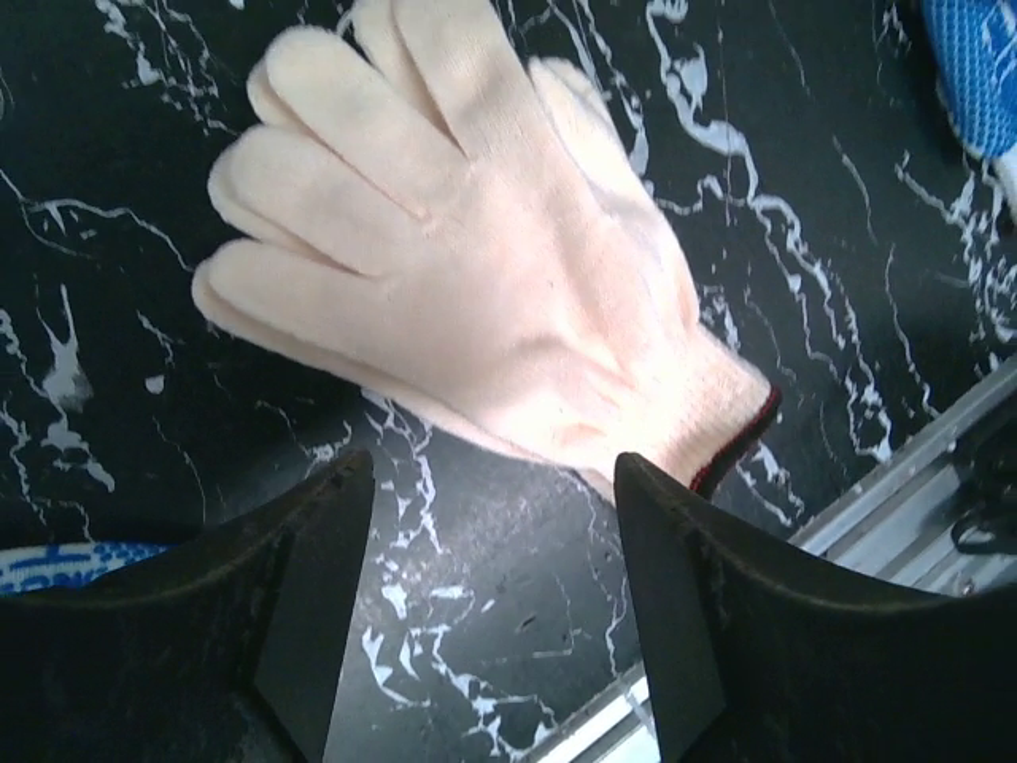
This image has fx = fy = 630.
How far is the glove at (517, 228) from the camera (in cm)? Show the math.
Physical size ~ 11.6 cm
Opposite edges: (445, 407), (574, 92)
Size in pixels = sqrt((574 - 445)**2 + (407 - 92)**2) = 340 px
Depth = focal length * physical size / size in pixels = 630 * 11.6 / 340 = 21.5 cm
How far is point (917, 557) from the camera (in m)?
0.311
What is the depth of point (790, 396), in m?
0.278
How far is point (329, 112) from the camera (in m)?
0.197
